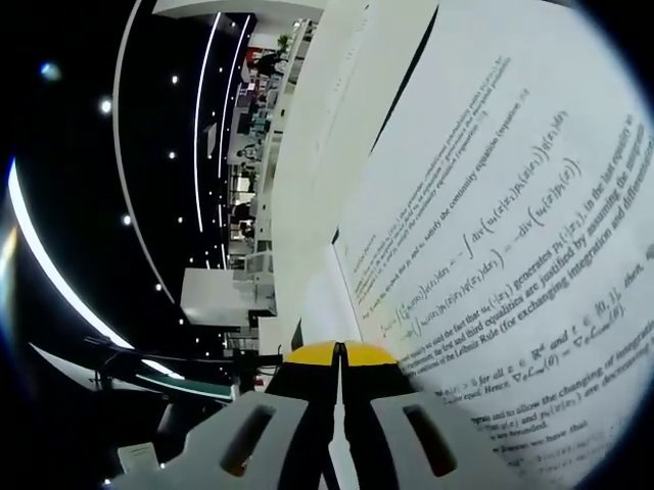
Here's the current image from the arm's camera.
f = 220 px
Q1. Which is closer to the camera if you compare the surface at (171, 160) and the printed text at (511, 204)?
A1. Looks like the printed text at (511, 204).

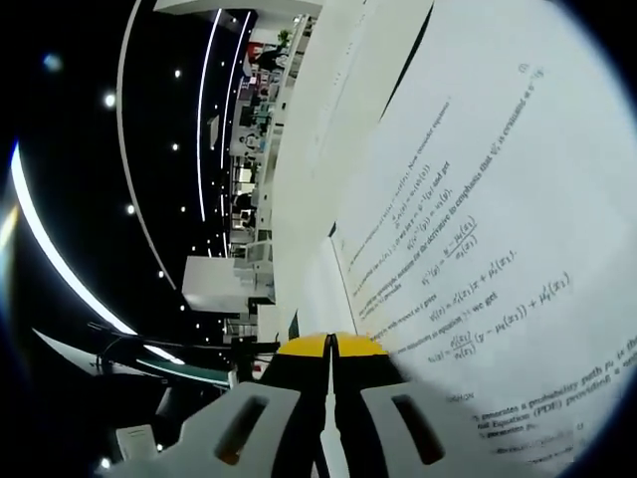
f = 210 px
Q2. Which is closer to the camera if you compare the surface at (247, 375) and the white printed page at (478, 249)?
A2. Looks like the white printed page at (478, 249).

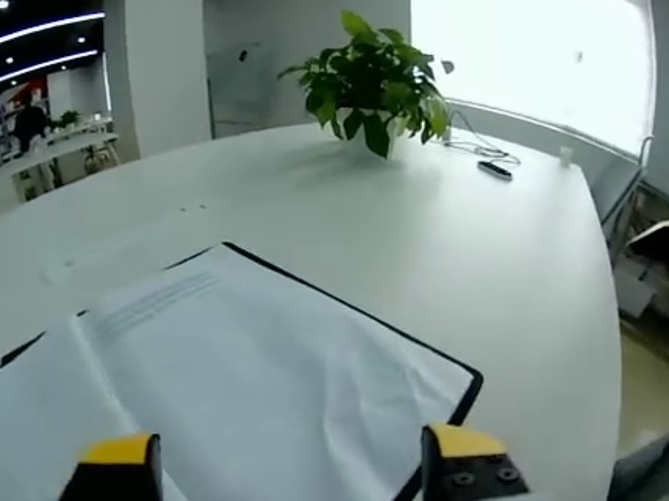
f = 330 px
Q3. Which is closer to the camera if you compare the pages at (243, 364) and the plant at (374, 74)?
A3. Looks like the pages.

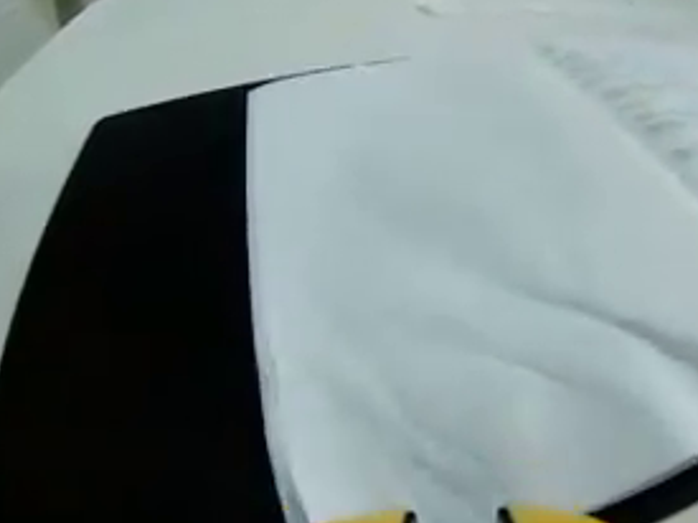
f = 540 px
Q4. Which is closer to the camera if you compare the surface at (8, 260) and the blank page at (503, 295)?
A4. Looks like the blank page at (503, 295).

